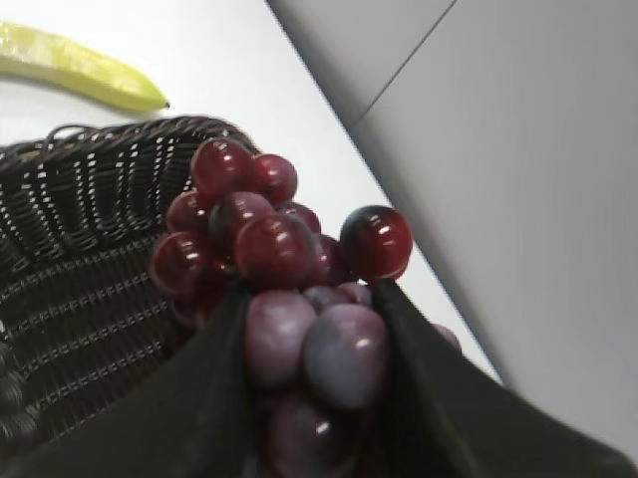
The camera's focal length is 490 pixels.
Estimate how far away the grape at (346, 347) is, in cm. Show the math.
Actual size ≈ 1.9 cm
Edges: (346, 305), (346, 408)
Size in pixels = 408 - 305 = 103 px
Depth = focal length × actual size / size in pixels = 490 × 1.9 / 103 = 9.0 cm
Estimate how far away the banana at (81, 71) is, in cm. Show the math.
Actual size ≈ 3.3 cm
Edges: (76, 92), (88, 49)
Size in pixels = √((88 - 76)² + (92 - 49)²) = 45 px
Depth = focal length × actual size / size in pixels = 490 × 3.3 / 45 = 35.9 cm
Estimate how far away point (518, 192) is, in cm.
34.1
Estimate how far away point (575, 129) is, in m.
0.306
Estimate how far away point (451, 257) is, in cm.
40.5
